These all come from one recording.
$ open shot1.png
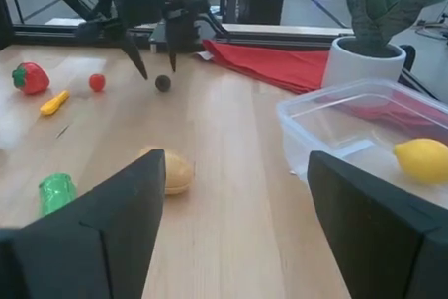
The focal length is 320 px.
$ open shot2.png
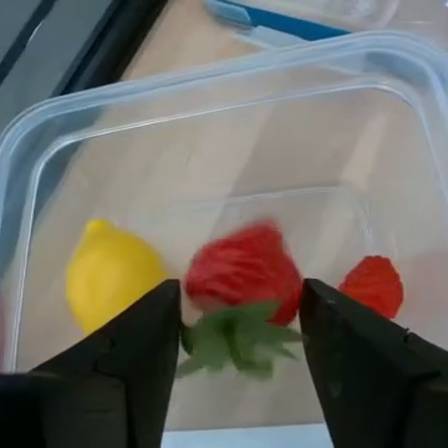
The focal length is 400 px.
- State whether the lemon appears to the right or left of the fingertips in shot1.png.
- right
